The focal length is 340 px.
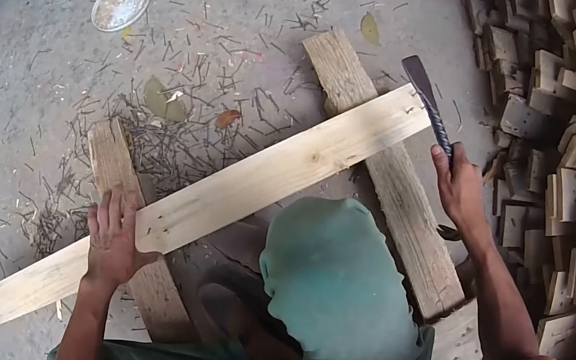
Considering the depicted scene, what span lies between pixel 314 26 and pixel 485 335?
0.761m

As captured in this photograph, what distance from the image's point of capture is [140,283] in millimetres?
580

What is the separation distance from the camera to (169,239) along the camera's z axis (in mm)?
576

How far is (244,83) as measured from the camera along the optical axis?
75.2cm

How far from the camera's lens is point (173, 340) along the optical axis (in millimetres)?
556

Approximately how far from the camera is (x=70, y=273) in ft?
1.854

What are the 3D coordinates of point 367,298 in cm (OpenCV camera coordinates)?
(5.3, 7.8, 20.7)

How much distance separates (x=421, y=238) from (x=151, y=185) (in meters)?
0.574

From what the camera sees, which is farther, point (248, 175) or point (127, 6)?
point (127, 6)

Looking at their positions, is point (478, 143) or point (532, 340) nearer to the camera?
point (532, 340)

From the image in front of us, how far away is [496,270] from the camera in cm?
38.4

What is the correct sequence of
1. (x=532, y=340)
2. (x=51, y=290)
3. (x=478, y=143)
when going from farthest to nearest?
(x=478, y=143), (x=51, y=290), (x=532, y=340)

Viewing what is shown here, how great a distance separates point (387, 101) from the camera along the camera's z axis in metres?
0.623

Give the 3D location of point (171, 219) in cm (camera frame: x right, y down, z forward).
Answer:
(-21.1, 7.2, 58.0)

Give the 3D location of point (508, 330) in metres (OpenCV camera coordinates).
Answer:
(0.297, 0.202, 0.342)

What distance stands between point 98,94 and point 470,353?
42.25 inches

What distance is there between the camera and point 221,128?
72.9 cm

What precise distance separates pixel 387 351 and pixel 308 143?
42.2 centimetres

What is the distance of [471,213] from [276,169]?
1.098 ft

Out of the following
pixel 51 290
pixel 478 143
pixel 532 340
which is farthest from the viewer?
pixel 478 143

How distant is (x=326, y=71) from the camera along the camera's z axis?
65.0cm

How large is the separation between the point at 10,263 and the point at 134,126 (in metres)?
0.554
